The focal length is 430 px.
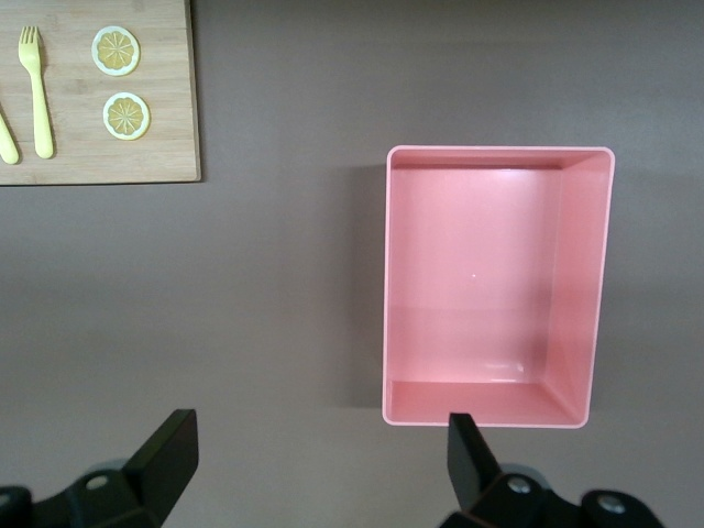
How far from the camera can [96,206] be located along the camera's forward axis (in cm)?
57.4

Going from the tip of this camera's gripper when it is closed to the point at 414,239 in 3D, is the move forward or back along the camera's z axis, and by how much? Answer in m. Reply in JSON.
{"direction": "forward", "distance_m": 0.408}

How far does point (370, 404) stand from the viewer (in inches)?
23.97

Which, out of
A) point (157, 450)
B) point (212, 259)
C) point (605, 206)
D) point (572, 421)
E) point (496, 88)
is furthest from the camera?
point (212, 259)

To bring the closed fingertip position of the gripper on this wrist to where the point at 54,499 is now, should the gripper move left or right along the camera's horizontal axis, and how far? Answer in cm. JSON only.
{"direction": "left", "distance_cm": 6.5}

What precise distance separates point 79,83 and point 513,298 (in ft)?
2.075

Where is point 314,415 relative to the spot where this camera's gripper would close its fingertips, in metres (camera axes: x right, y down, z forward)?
(-0.048, 0.156, 0.450)

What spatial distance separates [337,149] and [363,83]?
0.290 ft

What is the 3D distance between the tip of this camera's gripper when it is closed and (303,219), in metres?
0.428

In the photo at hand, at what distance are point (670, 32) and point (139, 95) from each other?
664 millimetres

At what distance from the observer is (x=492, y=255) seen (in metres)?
0.572

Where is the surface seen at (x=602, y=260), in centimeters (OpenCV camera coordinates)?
(27.6, -0.6, 47.2)

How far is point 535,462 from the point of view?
615mm

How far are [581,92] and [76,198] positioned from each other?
677 millimetres

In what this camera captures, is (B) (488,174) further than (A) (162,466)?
Yes

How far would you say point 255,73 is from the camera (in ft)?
1.774

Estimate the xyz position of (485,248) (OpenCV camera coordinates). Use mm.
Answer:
(176, -24, 571)

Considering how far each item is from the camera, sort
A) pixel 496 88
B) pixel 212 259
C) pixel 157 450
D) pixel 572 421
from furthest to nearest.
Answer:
pixel 212 259
pixel 496 88
pixel 572 421
pixel 157 450

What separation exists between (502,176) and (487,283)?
14.3 cm

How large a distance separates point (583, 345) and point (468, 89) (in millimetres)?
345

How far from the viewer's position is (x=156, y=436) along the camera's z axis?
0.419 ft

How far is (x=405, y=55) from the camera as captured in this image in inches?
20.92

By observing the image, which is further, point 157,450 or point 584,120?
point 584,120

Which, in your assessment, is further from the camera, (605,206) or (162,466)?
(605,206)

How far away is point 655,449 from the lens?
60.6cm

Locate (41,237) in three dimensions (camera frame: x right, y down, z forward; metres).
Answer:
(-0.434, -0.040, 0.583)

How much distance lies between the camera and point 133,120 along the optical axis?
54.3 cm
